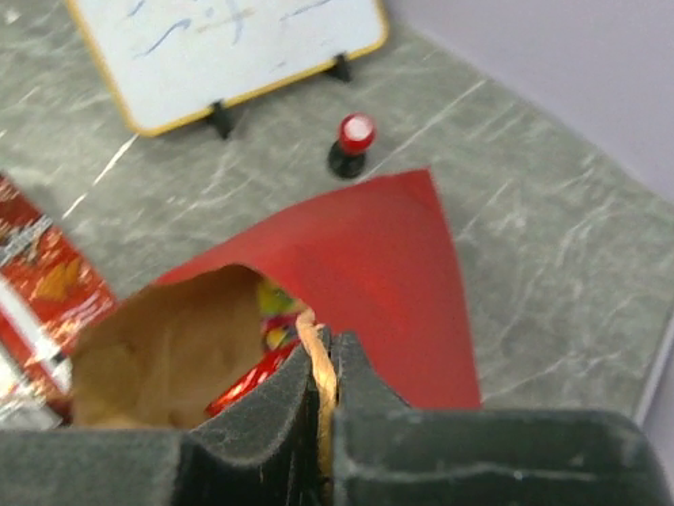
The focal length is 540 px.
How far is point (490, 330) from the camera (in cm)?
56.6
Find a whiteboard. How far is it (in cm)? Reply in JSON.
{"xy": [223, 19], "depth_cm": 52.1}
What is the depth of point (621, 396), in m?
0.577
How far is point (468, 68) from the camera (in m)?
0.648
